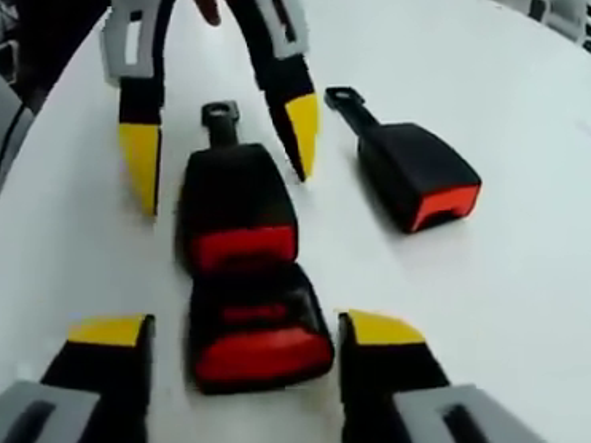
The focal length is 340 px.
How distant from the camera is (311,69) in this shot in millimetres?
308

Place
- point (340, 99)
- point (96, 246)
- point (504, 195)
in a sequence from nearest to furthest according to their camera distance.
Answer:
1. point (96, 246)
2. point (504, 195)
3. point (340, 99)

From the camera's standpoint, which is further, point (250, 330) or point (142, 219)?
point (142, 219)

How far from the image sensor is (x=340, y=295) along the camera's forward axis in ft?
0.50

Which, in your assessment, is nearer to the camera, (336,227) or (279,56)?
(279,56)

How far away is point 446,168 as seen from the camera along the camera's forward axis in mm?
168

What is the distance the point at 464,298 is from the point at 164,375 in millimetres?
141

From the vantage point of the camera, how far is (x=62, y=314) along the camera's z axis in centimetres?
13.1

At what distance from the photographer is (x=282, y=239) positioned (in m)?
0.14

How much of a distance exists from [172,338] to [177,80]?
249mm

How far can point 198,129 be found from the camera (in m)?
0.23

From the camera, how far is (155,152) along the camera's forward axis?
0.15m

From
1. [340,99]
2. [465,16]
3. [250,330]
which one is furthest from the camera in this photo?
[465,16]

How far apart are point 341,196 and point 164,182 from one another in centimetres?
10.7

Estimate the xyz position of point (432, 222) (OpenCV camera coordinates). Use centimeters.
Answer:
(7.4, 0.2, 17.2)

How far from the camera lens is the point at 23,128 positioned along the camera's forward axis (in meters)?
0.23

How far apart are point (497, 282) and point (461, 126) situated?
0.492 feet

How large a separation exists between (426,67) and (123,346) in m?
0.38

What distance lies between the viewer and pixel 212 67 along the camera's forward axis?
1.006ft

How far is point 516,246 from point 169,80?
1.048 ft

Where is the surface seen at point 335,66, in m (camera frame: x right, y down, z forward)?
(0.045, -0.156, 0.318)

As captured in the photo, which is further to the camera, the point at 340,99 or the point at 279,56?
the point at 340,99

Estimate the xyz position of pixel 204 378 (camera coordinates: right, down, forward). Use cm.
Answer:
(-2.9, 5.5, 10.5)
